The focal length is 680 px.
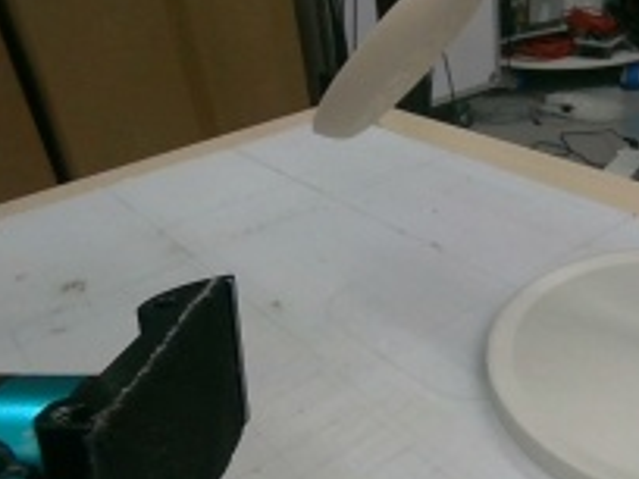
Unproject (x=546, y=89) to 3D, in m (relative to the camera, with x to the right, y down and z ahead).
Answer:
(1.030, -0.683, 3.017)

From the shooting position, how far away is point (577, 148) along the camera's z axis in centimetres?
237.9

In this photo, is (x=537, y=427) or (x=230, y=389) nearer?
(x=230, y=389)

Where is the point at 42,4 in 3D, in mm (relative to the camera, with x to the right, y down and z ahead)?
(-592, -508, 1632)

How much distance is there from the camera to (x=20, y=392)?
0.263 ft

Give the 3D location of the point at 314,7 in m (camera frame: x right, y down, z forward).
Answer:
(-0.004, -0.655, 2.005)

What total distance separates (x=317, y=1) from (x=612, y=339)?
71.78 inches

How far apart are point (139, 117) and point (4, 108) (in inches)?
11.50

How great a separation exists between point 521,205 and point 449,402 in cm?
23.0

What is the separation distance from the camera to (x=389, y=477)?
0.292 metres

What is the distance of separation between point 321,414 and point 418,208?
235 millimetres

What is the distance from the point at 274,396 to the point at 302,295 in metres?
0.098

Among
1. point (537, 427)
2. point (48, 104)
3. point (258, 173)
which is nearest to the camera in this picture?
point (537, 427)

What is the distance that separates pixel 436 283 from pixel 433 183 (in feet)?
0.532

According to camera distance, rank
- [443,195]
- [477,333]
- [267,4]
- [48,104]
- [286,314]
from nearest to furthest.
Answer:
[477,333], [286,314], [443,195], [48,104], [267,4]

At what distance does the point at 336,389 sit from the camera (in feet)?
1.154

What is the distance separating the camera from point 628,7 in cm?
330.8

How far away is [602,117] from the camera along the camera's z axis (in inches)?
103.06

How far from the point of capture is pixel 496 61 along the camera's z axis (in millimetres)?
2934

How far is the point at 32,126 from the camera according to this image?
5.648 ft

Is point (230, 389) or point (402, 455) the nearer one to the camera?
point (230, 389)

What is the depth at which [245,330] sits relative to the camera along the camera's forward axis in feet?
1.371

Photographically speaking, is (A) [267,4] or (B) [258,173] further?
(A) [267,4]
